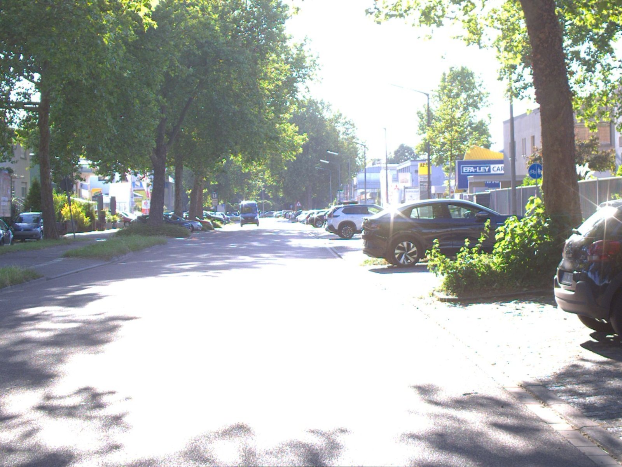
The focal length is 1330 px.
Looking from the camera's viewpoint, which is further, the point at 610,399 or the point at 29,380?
the point at 29,380

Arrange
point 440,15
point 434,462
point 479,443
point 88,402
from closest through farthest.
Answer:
1. point 434,462
2. point 479,443
3. point 88,402
4. point 440,15

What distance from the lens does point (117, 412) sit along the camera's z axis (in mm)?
9486

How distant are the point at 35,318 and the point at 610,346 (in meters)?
8.40

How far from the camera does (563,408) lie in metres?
9.82

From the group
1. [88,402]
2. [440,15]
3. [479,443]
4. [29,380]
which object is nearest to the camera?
[479,443]

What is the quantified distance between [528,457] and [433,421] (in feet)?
4.24

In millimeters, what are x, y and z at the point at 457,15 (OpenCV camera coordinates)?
(2810, -4142, 25494)

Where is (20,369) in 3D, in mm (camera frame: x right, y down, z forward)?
(-2659, 1232, 12155)

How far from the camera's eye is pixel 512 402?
10.2 meters

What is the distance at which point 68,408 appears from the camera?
9.65 metres

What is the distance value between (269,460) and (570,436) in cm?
213

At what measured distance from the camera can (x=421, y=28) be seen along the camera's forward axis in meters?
25.6

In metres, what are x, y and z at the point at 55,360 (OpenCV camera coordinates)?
(-2.48, 1.22, 12.86)

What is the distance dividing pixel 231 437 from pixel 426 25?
709 inches

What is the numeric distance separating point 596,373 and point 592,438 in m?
3.02

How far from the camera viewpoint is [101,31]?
132ft

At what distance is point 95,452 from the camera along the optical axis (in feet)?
26.1

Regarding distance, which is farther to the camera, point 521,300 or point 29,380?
point 521,300

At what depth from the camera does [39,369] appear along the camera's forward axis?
1217 cm

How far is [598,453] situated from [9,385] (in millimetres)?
5106

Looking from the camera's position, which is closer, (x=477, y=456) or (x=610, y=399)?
(x=477, y=456)

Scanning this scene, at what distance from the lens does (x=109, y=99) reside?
54.1m
